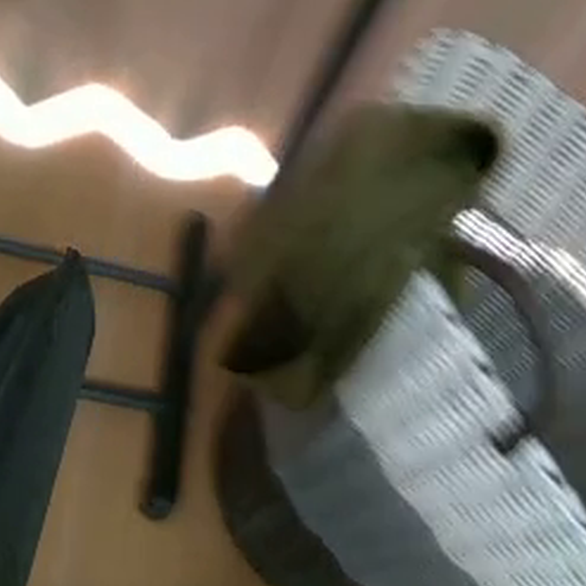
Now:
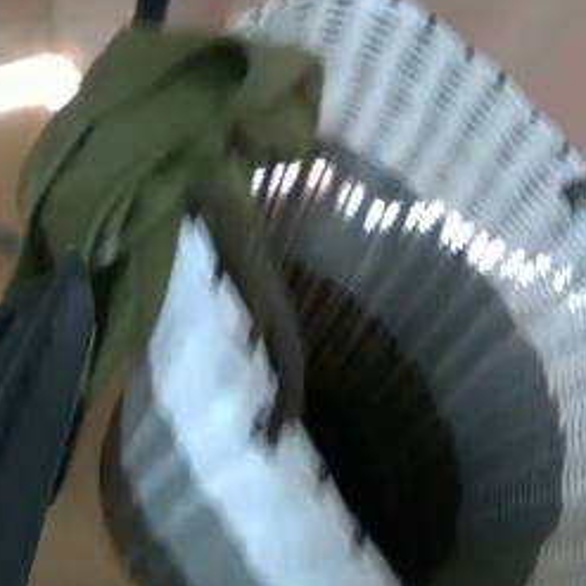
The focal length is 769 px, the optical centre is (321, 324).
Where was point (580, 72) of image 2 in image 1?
out of view
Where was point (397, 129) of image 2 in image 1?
hidden
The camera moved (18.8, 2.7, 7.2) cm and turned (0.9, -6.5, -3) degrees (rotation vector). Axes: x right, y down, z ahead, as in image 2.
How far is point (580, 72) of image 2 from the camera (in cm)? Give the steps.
In image 1: out of view, so can't triangulate
Estimated depth ≈ 83.6 cm
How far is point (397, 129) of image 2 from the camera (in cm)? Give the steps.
In image 1: hidden, so can't triangulate
Estimated depth ≈ 63.5 cm
